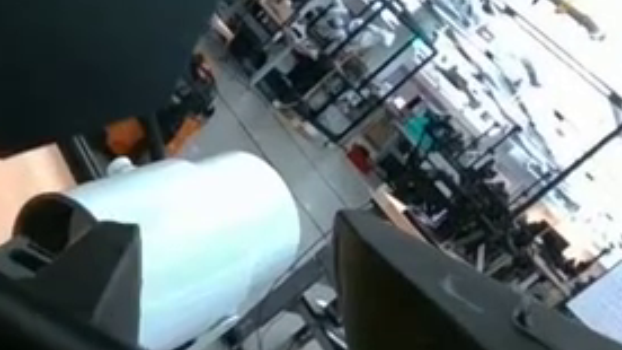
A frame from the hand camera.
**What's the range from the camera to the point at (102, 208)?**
It's about 36.6 cm away.

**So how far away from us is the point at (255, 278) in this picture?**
Roughly 44.3 cm from the viewpoint.

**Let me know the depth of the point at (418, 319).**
Looks like 8.4 cm.

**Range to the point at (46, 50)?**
Looks like 8.2 cm.

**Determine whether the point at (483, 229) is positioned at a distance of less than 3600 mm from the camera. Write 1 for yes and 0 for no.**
0

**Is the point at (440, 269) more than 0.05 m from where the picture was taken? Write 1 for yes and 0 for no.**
1

